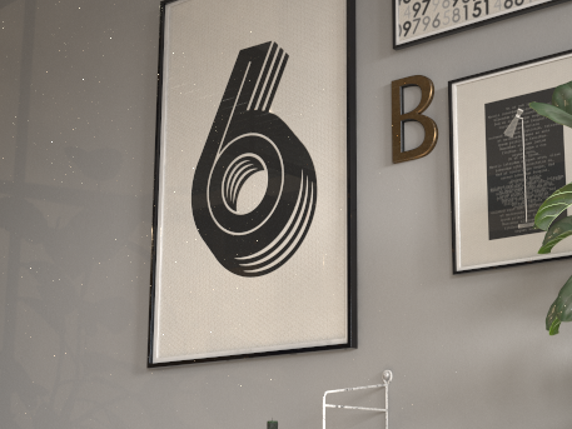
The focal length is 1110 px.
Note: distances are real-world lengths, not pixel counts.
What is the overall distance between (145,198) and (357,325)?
1016 mm

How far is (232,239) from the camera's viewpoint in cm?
338

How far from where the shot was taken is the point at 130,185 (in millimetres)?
3776

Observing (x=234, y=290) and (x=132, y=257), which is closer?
(x=234, y=290)

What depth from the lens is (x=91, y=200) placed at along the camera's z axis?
390 centimetres

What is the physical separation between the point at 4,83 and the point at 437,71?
203 centimetres

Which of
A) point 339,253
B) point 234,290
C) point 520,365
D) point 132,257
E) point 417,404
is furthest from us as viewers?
point 132,257

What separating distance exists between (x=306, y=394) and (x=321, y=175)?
2.05ft

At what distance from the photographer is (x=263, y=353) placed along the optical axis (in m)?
3.20

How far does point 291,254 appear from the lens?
10.5 ft

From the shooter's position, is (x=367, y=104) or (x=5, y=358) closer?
(x=367, y=104)

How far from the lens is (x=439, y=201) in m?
2.93

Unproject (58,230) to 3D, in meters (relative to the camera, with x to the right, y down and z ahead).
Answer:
(-0.80, 0.06, 3.99)

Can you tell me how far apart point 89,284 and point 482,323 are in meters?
1.56

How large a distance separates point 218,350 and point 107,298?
0.59 m

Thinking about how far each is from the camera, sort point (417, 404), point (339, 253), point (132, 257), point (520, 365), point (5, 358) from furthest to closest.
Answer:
point (5, 358) → point (132, 257) → point (339, 253) → point (417, 404) → point (520, 365)

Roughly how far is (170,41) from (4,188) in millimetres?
968

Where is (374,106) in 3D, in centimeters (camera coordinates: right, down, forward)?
(25, -31, 314)

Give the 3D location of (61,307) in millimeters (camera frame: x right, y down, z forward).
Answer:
(-768, 320, 3896)

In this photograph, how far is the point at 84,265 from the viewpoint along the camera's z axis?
3858mm

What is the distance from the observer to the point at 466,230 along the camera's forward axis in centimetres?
283

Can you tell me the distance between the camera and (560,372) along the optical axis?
260cm

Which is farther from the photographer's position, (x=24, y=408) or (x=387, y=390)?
(x=24, y=408)
